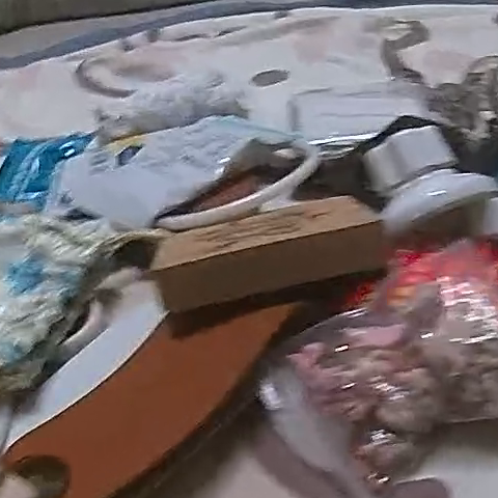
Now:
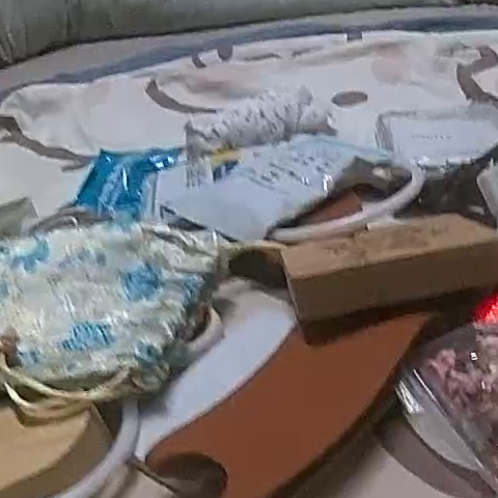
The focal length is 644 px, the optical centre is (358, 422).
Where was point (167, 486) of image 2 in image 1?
[33, 484]
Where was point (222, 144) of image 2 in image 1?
[129, 129]
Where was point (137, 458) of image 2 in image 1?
[2, 457]
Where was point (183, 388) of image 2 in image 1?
[54, 385]
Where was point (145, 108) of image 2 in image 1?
[71, 92]
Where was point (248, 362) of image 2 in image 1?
[115, 357]
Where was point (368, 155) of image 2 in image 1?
[269, 136]
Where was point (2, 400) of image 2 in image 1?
out of view
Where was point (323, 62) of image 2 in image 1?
[246, 41]
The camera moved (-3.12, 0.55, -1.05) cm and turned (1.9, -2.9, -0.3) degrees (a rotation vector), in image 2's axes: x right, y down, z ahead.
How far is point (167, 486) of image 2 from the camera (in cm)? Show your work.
Same point in image 1: (33, 484)
Lens distortion: too large to triangulate
Estimated depth ~ 19.1 cm
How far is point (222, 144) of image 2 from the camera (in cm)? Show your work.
Same point in image 1: (129, 129)
Lens distortion: too large to triangulate
Estimated depth ~ 32.4 cm
